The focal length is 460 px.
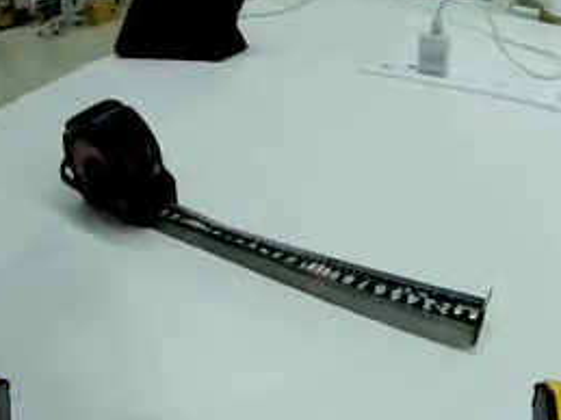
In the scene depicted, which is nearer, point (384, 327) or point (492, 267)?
point (384, 327)

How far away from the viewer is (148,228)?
334 millimetres

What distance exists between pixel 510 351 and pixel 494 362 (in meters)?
0.01

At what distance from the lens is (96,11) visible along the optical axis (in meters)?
4.14

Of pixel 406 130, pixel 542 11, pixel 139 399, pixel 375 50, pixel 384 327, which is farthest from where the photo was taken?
pixel 542 11

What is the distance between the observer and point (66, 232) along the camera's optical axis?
1.101ft

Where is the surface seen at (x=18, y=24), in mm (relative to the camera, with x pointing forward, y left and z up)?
(4517, 3156, 2149)

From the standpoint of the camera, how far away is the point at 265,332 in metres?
0.25

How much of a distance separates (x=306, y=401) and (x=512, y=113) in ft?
1.26

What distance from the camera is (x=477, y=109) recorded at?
458mm

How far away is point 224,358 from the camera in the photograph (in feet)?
0.78

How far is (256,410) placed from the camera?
0.21 metres

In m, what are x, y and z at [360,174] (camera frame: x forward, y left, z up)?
(0.372, -0.066, 0.029)

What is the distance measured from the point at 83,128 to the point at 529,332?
0.32 m

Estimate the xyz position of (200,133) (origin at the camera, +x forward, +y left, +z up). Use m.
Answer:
(0.453, 0.081, 0.077)

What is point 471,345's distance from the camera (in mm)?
229

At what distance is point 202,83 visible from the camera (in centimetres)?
56.6

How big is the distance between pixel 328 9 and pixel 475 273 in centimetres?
74.5

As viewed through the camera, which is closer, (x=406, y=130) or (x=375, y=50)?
(x=406, y=130)

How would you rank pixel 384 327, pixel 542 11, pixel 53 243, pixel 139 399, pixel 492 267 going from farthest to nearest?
1. pixel 542 11
2. pixel 53 243
3. pixel 492 267
4. pixel 384 327
5. pixel 139 399

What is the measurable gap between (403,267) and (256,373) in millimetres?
116

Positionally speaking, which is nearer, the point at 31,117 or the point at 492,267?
the point at 492,267

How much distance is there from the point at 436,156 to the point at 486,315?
0.18 m
